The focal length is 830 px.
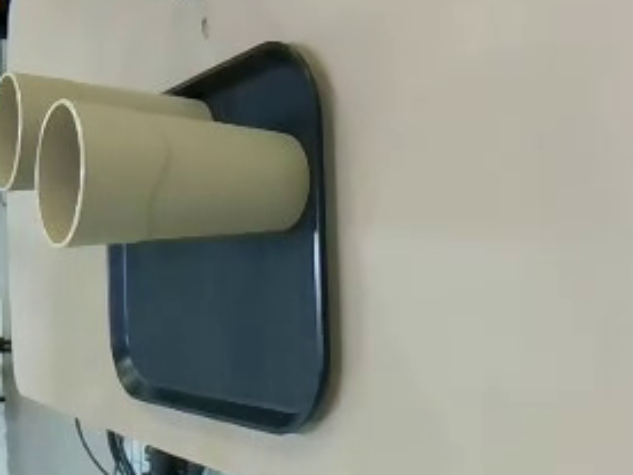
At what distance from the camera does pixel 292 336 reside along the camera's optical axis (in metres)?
0.55

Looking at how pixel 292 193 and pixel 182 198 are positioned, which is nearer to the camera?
pixel 182 198

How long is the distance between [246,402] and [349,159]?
0.21 meters

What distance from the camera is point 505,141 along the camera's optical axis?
40.5cm

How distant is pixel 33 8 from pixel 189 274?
573 mm

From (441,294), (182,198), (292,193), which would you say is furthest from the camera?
(292,193)

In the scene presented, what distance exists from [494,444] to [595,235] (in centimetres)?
12.0

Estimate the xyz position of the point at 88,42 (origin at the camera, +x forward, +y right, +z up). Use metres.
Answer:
(0.867, -0.247, 0.217)

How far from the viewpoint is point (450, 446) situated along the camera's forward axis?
0.43 meters

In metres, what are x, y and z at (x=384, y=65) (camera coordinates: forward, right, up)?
(0.480, 0.040, 0.102)

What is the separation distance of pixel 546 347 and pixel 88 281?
595mm

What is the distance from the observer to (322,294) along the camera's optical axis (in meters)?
0.51

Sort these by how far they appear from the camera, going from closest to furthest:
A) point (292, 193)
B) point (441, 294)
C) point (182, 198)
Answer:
point (441, 294), point (182, 198), point (292, 193)

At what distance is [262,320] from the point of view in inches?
22.90

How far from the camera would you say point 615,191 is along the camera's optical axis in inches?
13.89

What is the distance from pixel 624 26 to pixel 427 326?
19.3cm

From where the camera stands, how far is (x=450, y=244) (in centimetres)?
43.6

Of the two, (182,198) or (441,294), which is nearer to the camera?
(441,294)

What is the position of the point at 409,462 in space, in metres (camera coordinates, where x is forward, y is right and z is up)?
(0.456, 0.054, -0.127)

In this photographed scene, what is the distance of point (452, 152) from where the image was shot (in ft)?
1.43

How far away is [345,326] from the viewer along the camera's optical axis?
0.51 metres

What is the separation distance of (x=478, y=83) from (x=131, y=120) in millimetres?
194
